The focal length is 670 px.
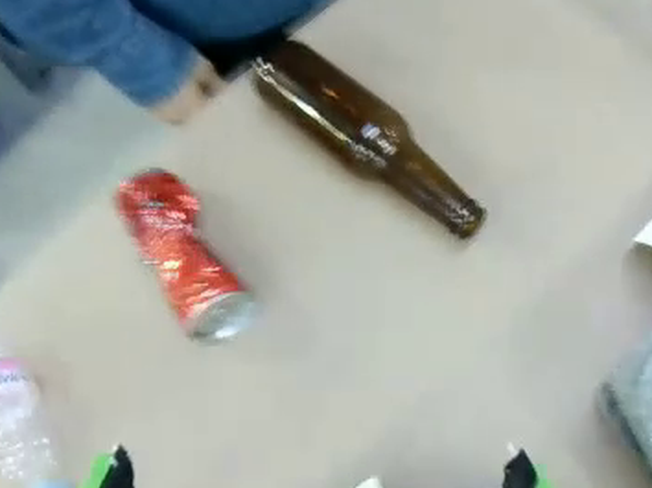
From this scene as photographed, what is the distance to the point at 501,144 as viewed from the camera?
1.505 feet

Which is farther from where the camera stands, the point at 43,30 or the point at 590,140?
the point at 43,30

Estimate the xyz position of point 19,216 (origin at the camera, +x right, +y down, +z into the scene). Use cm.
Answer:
(-86.4, -9.2, 175.7)

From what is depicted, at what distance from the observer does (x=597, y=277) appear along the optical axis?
0.414 m

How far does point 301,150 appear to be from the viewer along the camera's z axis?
1.639ft

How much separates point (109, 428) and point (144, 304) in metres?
0.099

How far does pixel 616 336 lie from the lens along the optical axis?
400mm

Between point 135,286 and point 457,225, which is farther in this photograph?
point 135,286

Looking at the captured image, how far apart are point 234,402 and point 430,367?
0.138 meters

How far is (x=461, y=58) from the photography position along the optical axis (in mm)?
488

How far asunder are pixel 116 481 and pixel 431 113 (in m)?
0.403

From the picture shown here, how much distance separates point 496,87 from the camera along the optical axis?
47.4cm

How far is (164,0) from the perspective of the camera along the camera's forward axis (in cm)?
58.5

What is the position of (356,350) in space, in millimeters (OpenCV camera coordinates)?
(21, 71, 442)

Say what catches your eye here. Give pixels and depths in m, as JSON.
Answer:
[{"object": "dented red can", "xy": [179, 251], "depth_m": 0.450}]

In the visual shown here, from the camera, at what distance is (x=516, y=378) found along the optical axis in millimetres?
409

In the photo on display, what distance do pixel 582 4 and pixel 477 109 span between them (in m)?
0.129

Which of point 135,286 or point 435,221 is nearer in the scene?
point 435,221
